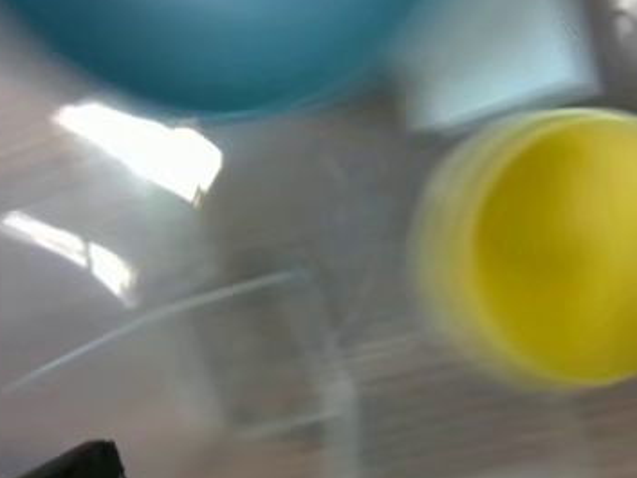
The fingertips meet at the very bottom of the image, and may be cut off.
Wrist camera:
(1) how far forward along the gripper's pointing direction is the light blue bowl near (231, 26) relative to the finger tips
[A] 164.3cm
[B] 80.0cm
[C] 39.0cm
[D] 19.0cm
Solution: D
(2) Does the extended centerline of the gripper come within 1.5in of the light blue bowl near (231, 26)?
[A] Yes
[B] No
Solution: B
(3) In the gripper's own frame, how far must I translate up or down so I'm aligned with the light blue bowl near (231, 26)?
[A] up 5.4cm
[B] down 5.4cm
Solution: A
